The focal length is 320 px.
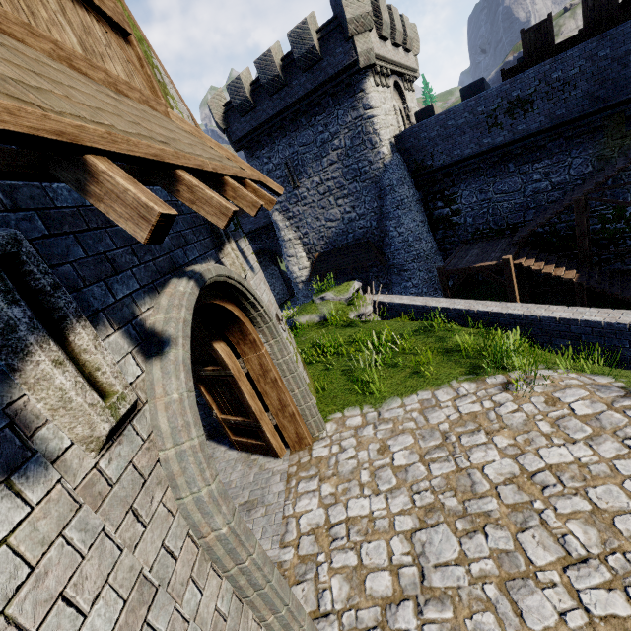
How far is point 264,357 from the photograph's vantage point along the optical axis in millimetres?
5434

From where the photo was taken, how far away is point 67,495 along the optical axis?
159 cm

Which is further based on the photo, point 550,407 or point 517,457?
point 550,407

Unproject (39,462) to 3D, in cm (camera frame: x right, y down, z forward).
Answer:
(-133, 71, 152)

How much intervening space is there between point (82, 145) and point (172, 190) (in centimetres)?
114

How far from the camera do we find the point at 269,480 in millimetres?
5676

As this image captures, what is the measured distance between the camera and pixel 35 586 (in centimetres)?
135

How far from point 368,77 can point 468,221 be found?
975 centimetres

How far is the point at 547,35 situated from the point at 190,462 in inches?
816

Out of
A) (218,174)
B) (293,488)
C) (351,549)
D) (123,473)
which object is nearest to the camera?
(123,473)

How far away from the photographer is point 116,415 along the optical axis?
76.2 inches

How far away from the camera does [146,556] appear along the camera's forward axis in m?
1.94

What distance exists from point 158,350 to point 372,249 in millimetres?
19281

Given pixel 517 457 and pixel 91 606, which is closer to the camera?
pixel 91 606

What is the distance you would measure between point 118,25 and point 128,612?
20.3ft

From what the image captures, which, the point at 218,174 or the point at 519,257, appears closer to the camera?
the point at 218,174

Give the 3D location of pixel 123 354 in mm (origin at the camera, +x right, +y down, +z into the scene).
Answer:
(-1412, 287, 2322)

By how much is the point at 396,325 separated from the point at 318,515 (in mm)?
5879

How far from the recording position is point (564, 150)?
1489 centimetres

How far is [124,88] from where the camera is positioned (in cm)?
368

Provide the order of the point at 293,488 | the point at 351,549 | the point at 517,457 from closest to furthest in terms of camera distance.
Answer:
the point at 351,549
the point at 517,457
the point at 293,488

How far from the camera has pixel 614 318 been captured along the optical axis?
618 centimetres

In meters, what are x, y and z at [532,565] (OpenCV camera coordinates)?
(2.28, 2.62, 3.31)
